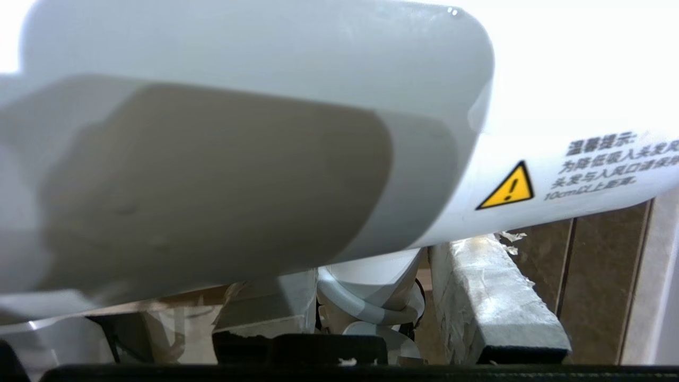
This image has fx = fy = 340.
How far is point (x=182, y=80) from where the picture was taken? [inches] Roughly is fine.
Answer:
2 inches
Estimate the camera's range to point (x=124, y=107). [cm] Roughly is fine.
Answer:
5 centimetres
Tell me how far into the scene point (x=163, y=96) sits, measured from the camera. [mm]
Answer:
47 millimetres
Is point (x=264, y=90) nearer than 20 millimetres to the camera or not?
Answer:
nope
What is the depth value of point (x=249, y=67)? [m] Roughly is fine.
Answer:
0.05 metres
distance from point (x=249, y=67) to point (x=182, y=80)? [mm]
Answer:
9 millimetres
